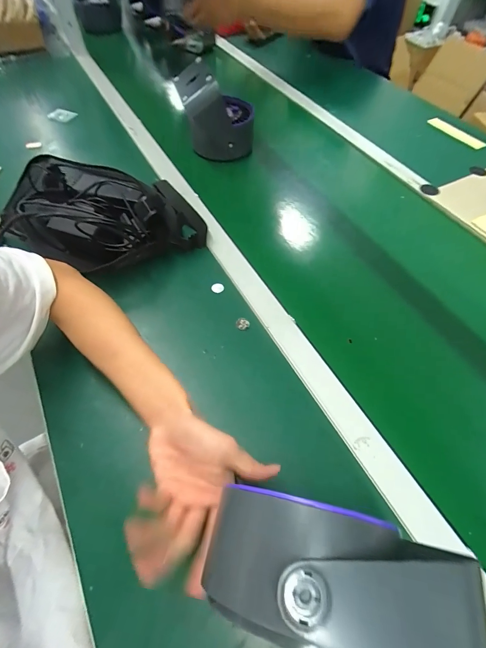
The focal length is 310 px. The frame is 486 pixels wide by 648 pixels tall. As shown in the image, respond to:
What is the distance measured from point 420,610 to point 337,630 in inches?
1.89

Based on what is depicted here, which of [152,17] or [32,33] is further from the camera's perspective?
[152,17]

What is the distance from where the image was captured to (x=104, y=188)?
48.9 centimetres

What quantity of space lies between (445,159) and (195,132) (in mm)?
822

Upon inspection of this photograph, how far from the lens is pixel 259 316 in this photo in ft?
1.474

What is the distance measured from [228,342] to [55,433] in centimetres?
23.0

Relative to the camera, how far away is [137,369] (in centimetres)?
31.9

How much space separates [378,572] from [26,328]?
368 mm

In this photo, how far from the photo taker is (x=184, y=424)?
283mm

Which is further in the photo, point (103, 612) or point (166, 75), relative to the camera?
point (166, 75)

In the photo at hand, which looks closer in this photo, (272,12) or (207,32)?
(272,12)

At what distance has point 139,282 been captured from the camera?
0.458 metres

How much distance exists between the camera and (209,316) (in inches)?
17.56

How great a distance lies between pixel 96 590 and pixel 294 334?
0.348 metres

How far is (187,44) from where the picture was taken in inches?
37.09

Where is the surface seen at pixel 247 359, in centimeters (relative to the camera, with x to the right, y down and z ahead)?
(0.7, 4.8, 41.6)

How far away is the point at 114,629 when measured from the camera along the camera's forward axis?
0.895 feet

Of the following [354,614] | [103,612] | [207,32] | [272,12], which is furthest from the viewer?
[207,32]

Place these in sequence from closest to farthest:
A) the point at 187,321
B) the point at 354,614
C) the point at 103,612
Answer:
1. the point at 354,614
2. the point at 103,612
3. the point at 187,321

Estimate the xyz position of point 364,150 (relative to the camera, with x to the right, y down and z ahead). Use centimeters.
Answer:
(29.7, -42.5, 75.0)

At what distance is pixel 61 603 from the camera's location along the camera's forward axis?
332 mm

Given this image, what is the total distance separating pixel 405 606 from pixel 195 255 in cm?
46.4

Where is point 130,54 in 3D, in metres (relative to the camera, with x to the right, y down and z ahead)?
(-0.417, -0.998, 1.133)
